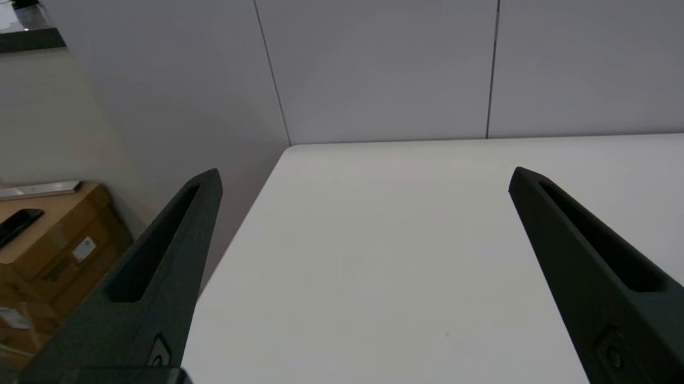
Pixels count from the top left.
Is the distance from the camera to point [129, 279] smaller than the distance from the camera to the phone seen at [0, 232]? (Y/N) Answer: Y
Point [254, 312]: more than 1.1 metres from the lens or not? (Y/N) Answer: N
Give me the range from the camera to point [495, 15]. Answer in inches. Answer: It's about 23.6 inches away.
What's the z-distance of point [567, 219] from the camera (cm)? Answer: 9.7 centimetres, roughly.
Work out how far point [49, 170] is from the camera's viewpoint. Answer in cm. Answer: Roughly 107.8 centimetres from the viewpoint.
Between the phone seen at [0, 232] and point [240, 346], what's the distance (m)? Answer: Just about 0.871 metres.
